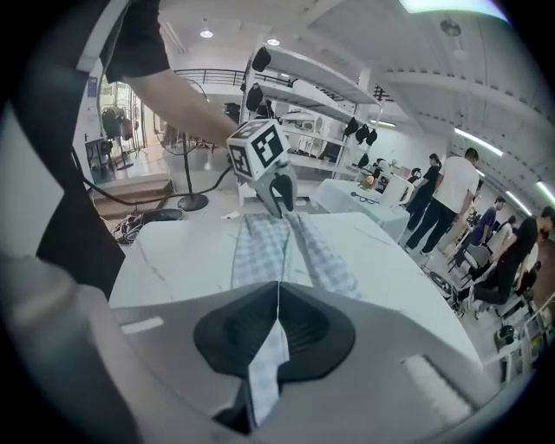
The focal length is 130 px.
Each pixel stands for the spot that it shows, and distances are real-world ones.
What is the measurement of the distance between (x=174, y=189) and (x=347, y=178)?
316.7cm

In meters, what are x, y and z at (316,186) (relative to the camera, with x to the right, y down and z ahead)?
(0.666, -0.593, 2.351)

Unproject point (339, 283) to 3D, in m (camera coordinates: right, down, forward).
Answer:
(0.094, 0.104, 0.185)

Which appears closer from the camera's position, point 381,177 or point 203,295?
point 203,295

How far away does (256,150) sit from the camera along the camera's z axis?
17.5cm

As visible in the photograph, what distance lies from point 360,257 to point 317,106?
199.7 cm

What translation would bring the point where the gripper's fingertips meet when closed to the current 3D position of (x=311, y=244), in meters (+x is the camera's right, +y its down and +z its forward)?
(0.069, -0.001, 0.146)

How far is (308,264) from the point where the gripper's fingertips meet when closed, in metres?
0.15

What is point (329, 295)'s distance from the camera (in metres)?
0.08

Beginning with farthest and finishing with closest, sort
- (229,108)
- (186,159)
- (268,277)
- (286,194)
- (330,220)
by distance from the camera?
(229,108) → (186,159) → (330,220) → (286,194) → (268,277)

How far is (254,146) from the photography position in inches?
6.65

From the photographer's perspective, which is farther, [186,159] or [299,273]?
[186,159]

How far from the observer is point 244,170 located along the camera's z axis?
20.5cm

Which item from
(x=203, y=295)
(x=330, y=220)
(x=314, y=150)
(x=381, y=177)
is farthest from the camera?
(x=314, y=150)

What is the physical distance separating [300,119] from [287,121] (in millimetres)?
169

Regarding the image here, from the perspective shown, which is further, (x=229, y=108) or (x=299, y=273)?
(x=229, y=108)

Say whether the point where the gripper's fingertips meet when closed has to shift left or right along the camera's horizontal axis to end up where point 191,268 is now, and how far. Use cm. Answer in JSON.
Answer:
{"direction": "left", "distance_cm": 14.1}

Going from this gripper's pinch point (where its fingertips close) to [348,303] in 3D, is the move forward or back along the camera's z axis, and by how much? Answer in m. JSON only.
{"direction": "back", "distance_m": 0.043}

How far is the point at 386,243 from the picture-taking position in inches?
13.13

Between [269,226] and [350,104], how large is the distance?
2977mm

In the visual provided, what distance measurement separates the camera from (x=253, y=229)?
0.969ft

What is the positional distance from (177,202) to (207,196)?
17.18 inches

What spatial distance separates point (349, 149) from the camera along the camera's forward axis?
7.214ft

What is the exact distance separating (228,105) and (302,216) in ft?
8.64

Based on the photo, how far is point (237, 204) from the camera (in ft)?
5.69

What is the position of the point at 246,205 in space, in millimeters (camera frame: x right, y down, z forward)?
(-457, -161, 1734)

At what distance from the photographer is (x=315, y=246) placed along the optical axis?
0.807 feet
